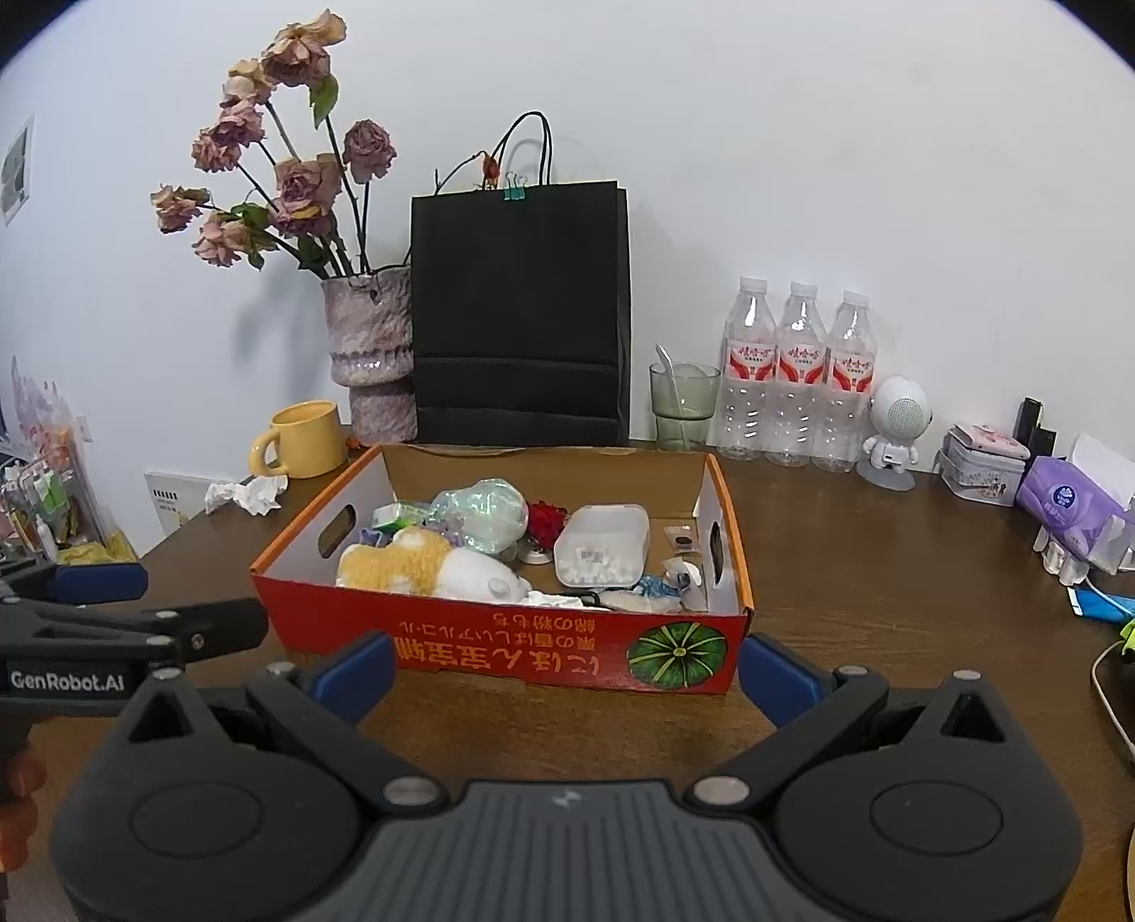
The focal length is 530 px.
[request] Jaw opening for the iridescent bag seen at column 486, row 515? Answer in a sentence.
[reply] The true width of the iridescent bag seen at column 486, row 515 is 6.7 cm.
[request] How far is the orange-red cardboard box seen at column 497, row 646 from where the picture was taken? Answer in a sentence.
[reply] Seen from the camera, the orange-red cardboard box seen at column 497, row 646 lies at a depth of 31.3 cm.
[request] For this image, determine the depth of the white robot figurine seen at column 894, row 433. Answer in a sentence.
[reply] Looking through the camera, the white robot figurine seen at column 894, row 433 is about 55.2 cm away.
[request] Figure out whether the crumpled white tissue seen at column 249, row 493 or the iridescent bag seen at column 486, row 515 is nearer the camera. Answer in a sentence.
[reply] Looking at the iridescent bag seen at column 486, row 515 and the crumpled white tissue seen at column 249, row 493, the camera sits closer to the iridescent bag.
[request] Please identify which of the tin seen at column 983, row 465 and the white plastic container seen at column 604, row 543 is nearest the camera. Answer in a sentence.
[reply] Between the tin seen at column 983, row 465 and the white plastic container seen at column 604, row 543, the one that comes first in depth is the white plastic container.
